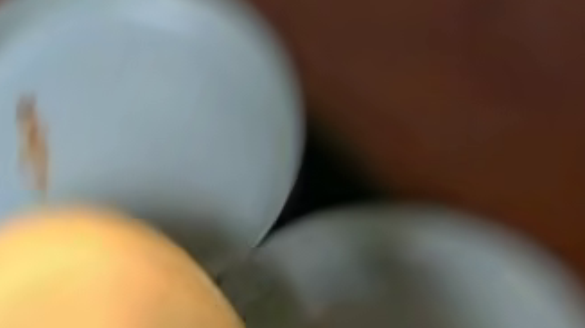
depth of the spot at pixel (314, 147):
0.339 m
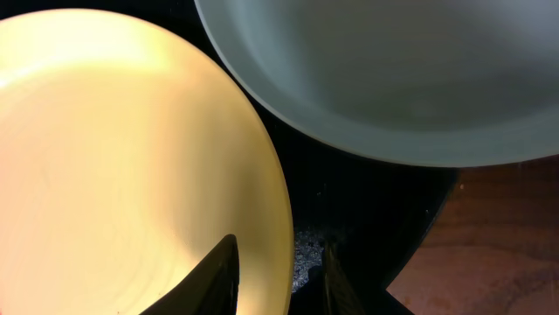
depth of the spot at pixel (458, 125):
0.103 m
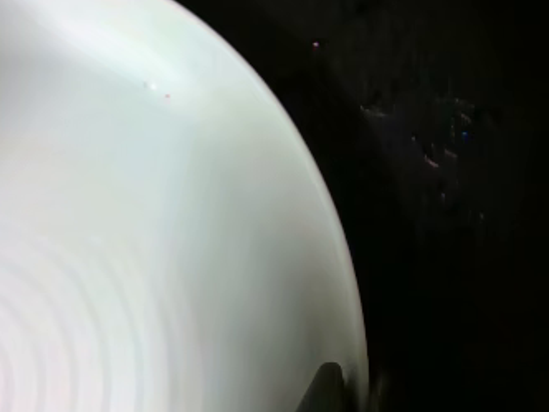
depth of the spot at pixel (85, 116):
0.130 m
